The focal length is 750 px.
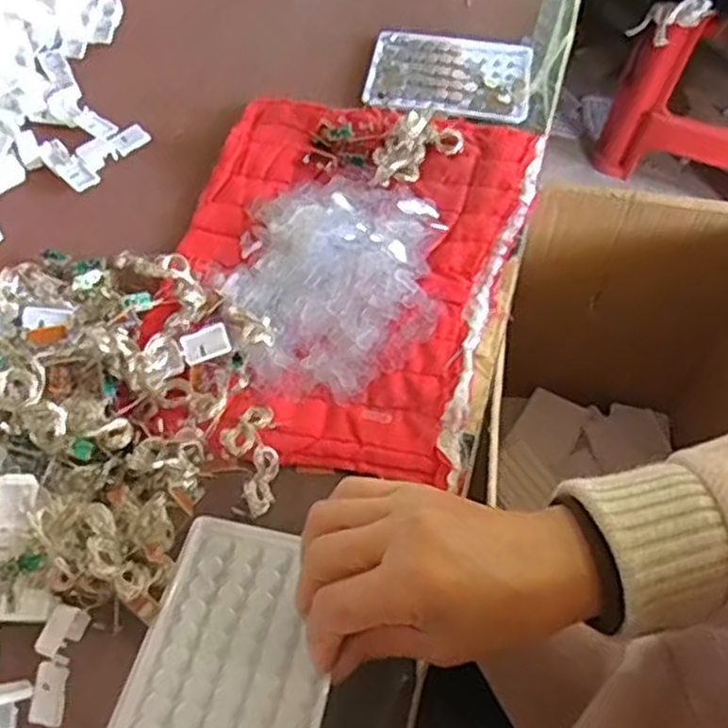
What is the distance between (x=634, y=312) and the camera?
1035 millimetres

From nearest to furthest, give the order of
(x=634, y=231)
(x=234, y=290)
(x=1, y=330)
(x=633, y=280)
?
(x=1, y=330) < (x=234, y=290) < (x=634, y=231) < (x=633, y=280)

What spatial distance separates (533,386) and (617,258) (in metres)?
0.293

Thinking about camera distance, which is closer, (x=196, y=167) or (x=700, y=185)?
(x=196, y=167)

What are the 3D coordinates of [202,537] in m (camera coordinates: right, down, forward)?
(-0.085, 0.091, 0.394)

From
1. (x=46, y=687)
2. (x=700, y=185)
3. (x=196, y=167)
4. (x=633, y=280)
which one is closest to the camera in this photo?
(x=46, y=687)

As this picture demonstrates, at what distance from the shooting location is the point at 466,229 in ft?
1.710

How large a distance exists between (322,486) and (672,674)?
0.730 feet

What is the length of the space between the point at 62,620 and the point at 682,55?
1.380 m

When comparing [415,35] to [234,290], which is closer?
[234,290]

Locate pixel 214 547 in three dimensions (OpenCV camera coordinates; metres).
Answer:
(-0.078, 0.096, 0.390)

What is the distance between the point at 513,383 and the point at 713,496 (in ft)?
2.821

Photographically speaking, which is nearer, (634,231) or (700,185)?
(634,231)

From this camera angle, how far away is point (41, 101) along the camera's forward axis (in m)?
0.588

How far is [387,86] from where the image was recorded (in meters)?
0.604

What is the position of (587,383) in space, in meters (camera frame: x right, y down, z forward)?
(0.347, 0.030, 1.159)

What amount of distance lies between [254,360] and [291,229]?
0.331ft

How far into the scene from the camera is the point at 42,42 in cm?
62.1

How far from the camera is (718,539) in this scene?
1.068 feet

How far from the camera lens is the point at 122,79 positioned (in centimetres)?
61.6

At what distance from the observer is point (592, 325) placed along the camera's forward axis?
42.26 inches

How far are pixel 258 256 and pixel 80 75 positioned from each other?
0.260 metres

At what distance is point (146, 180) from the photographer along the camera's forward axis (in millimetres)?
568
